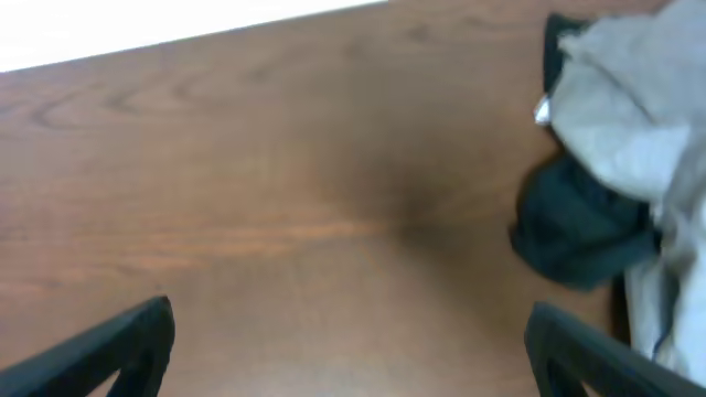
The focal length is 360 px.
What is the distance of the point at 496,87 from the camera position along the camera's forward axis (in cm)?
43.0

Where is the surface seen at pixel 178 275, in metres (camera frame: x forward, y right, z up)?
(0.370, -0.178, -0.081)

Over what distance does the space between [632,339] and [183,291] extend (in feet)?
1.318

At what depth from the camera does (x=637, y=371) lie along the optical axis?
0.061 m

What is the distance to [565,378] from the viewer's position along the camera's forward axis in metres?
0.082

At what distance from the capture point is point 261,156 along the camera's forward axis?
424 millimetres

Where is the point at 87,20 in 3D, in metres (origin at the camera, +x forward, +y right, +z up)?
(0.481, -0.356, 0.240)

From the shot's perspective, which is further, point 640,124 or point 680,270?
point 640,124

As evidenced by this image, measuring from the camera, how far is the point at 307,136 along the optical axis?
0.430 m

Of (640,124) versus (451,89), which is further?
(451,89)

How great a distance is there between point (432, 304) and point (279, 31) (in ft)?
1.398

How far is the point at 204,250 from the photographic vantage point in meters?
0.379

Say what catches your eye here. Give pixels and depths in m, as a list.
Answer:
- dark garment (574, 237): 0.329 m
- pale grey garment (629, 110): 0.332 m

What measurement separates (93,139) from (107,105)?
0.057 meters

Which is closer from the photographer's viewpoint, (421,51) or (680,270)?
(680,270)

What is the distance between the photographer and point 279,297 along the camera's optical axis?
0.348 metres

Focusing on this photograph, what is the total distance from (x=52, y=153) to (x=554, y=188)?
1.968 ft

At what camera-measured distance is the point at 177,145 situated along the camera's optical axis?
0.445 metres
